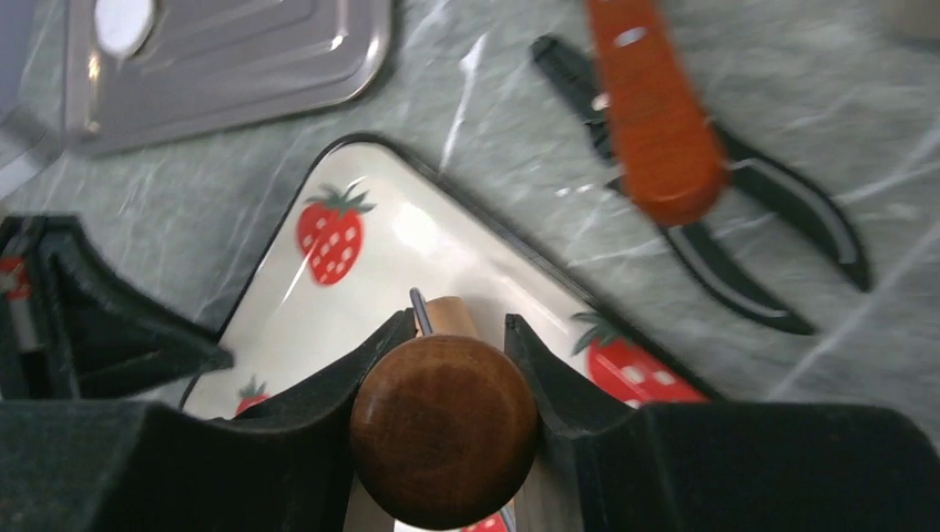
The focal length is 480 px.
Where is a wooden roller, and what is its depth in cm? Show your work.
Pixel: (445, 412)
Opposite edges: (365, 486), (513, 364)
Size in pixels = √((513 - 365)² + (486 - 364)²) = 192 px
Real size ≈ 3.0 cm
Distance = focal length · real size / size in pixels = 480 · 3.0 / 192 = 7.5 cm
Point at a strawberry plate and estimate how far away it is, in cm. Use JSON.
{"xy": [386, 232], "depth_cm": 27.5}
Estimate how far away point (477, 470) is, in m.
0.071
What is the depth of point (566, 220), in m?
0.234
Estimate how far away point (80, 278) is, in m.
0.241
